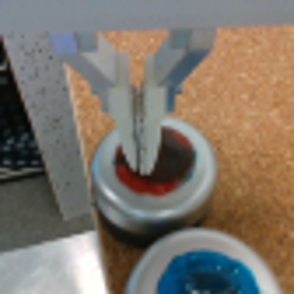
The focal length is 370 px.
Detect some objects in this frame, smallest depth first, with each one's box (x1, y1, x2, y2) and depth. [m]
1. silver metal container: [126, 228, 284, 294], 0.157 m
2. silver metal container: [91, 119, 217, 242], 0.178 m

